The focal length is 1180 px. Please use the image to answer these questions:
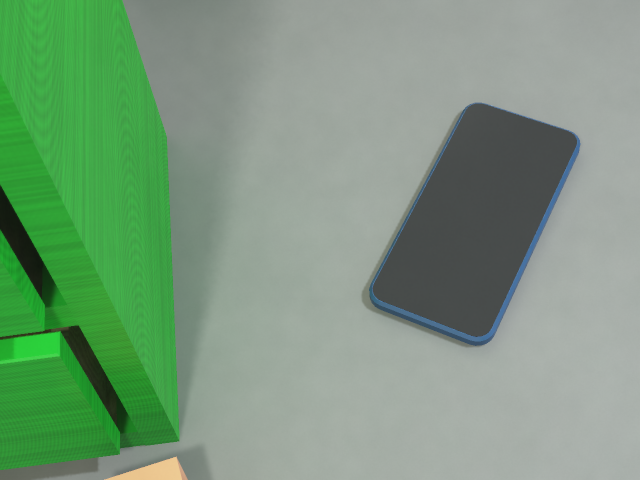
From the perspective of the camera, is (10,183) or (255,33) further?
(255,33)

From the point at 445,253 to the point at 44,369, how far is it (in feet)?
0.793

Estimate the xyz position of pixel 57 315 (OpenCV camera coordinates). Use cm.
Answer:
(-11.0, 3.2, 49.1)

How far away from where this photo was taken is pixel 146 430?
59.7 cm

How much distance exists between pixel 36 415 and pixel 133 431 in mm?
68

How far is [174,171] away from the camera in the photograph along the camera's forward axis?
0.705 metres

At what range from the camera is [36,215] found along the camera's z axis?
42.8 centimetres

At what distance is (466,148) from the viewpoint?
0.686 m

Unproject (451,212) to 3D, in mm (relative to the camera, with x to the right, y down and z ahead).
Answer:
(74, -16, 663)

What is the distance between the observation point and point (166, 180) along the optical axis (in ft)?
2.273

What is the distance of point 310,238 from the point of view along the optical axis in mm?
672

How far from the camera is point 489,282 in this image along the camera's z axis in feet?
2.090

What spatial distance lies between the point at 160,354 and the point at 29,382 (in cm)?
8.9

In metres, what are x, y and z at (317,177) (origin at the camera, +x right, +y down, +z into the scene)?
(-0.001, -0.037, 0.694)

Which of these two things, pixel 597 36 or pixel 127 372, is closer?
pixel 127 372

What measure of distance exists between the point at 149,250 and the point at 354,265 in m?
0.123

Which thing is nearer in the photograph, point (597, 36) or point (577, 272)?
point (577, 272)

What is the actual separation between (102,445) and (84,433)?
0.057 feet

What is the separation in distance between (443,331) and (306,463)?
0.333ft

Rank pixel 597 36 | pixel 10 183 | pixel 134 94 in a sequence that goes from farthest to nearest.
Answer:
1. pixel 597 36
2. pixel 134 94
3. pixel 10 183

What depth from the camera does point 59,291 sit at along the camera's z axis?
48.9cm

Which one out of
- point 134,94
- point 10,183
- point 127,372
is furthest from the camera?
point 134,94

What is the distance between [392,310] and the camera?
0.635 m
